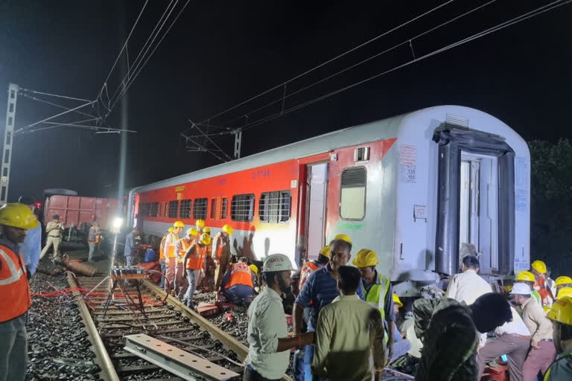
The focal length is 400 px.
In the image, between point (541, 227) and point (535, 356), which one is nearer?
point (535, 356)

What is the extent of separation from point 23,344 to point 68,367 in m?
1.55

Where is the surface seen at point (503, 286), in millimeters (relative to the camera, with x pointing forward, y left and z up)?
(6309, -3467, -1535)

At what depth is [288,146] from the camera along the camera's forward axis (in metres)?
8.84

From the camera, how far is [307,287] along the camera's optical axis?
3.58 metres

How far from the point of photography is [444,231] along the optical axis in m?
5.77

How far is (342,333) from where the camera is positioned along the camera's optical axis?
263 cm

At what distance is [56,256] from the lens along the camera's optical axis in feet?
44.5

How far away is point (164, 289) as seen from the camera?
10.3m

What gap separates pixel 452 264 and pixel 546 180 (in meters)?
18.2

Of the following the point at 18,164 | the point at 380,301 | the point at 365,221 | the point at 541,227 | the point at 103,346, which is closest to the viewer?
the point at 380,301

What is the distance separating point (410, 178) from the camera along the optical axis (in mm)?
5840

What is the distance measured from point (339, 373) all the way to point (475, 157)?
516 centimetres

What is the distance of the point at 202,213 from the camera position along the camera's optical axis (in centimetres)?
1361

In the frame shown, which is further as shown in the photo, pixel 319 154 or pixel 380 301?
pixel 319 154

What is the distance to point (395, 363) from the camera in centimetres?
496

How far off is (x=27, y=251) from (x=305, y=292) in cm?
419

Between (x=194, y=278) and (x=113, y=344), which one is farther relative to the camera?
(x=194, y=278)

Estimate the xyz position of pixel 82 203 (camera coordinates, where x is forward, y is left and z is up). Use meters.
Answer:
(23.47, 12.06, -0.77)

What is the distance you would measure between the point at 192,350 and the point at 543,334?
4.38 metres

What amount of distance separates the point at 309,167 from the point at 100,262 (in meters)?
11.4

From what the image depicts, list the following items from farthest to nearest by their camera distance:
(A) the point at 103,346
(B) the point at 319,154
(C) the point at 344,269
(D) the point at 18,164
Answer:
(D) the point at 18,164
(B) the point at 319,154
(A) the point at 103,346
(C) the point at 344,269

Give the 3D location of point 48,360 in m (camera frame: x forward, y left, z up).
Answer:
(4.91, 2.94, -2.11)
